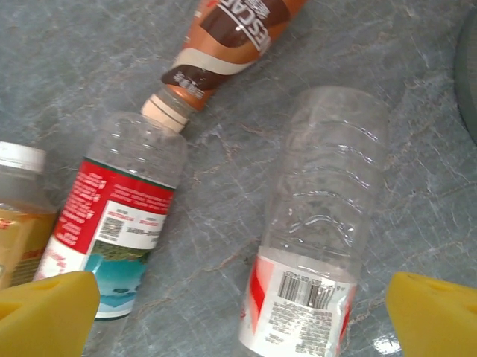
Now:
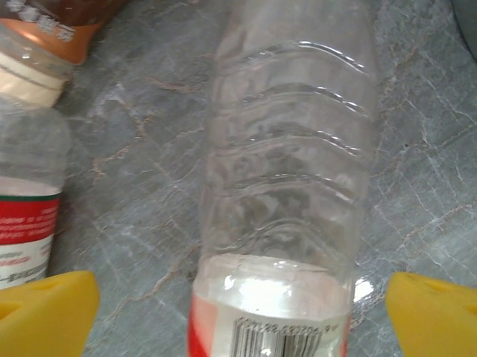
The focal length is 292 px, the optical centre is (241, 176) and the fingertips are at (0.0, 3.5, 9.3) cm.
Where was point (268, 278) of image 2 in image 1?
[306, 251]
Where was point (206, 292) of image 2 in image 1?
[267, 255]
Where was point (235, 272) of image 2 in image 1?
[286, 245]
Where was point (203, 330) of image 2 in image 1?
[263, 278]
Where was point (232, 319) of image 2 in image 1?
[282, 271]
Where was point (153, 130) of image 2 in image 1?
[237, 157]
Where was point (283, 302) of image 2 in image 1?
[313, 266]
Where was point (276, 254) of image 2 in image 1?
[313, 238]
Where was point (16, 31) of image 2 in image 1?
[173, 91]
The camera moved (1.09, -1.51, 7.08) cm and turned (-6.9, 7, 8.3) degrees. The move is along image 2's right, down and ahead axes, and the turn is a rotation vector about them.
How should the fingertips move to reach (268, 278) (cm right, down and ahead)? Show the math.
Same point in image 1: (306, 251)
Lens distortion: small
Corrected for the turn = (306, 251) rotated by (6.9, -7, -8.3) degrees = (276, 206)
Disparity in y = 206 - 278 = -72 px
Pixels from centre = 206 - 176 = 30 px
Depth = (focal length × move down - pixels from centre × move ahead) / disparity = (292 × (-1.51) - 30 × 7.08) / (-72) = (-440.92 - 212.4) / (-72) = -653.32 / (-72) = 9.1 cm
Right of the camera = (x - centre x) × depth / focal length = (268 - 241) × 9.1 / 292 = 0.8 cm
Down from the camera = (y - centre y) × depth / focal length = (278 - 176) × 9.1 / 292 = 3.2 cm
Offset = (right, down, depth) - fingertips = (0.8, 3.2, 9.1) - (0.0, 3.5, 9.3) = (0.8, -0.3, -0.2) cm
Between the fingers? yes
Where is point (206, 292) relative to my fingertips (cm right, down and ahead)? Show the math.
Same point in image 1: (267, 255)
Lens distortion: small
Corrected for the turn = (267, 255) rotated by (6.9, -7, -8.3) degrees = (239, 216)
Disparity in y = 216 - 292 = -76 px
Pixels from centre = 216 - 176 = 40 px
Depth = (focal length × move down - pixels from centre × move ahead) / disparity = (292 × (-1.51) - 40 × 7.08) / (-76) = (-440.92 - 283.2) / (-76) = -724.12 / (-76) = 9.5 cm
Right of the camera = (x - centre x) × depth / focal length = (206 - 241) × 9.5 / 292 = -1.1 cm
Down from the camera = (y - centre y) × depth / focal length = (292 - 176) × 9.5 / 292 = 3.8 cm
Offset = (right, down, depth) - fingertips = (-1.1, 3.8, 9.5) - (0.0, 3.5, 9.3) = (-1.1, 0.3, 0.2) cm
Between the fingers? yes
